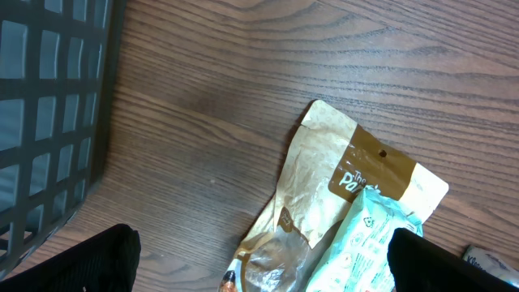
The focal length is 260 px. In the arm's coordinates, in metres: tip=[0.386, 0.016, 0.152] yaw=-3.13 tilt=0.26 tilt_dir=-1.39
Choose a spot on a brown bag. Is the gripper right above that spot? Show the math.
Brown bag: at (340, 175)
Where the gripper would land: (266, 149)
Gap right in the image ~ 0.062 m
Gap up in the image ~ -0.014 m
Image right, in the arm's axes = (cos(yaw), sin(yaw)) = (cos(-3.13), sin(-3.13)) = (-1.000, -0.012)
Image up, in the arm's axes = (-sin(yaw), cos(yaw)) = (0.012, -1.000)
Move = gap right * image right + gap up * image up = 0.062 * (-1.000, -0.012) + (-0.014) * (0.012, -1.000) = (-0.062, 0.013) m
Target = tip + move = (0.386, 0.016) + (-0.062, 0.013) = (0.324, 0.029) m
Length of the move = sqrt((-0.062)**2 + 0.013**2) = 0.063 m
Lined up (within 0.02 m)? 0.063 >= 0.02, so no
